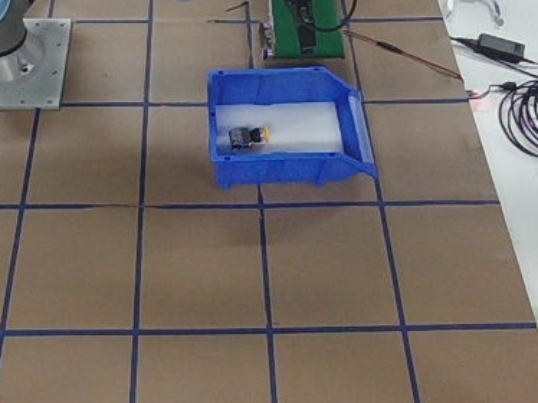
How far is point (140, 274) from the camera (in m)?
0.997
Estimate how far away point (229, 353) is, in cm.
92.7
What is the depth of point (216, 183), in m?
1.075
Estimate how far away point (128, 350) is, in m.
0.929
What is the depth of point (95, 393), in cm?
89.5
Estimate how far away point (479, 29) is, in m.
1.373
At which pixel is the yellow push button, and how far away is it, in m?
(239, 137), 1.073 m
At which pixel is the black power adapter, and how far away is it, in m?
(508, 49), 1.313 m
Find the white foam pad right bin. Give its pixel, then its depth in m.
(295, 128), 1.098 m
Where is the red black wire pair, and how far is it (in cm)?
(377, 42), 126.3 cm
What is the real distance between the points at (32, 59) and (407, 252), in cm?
87.9
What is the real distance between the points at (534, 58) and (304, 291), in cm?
87.5
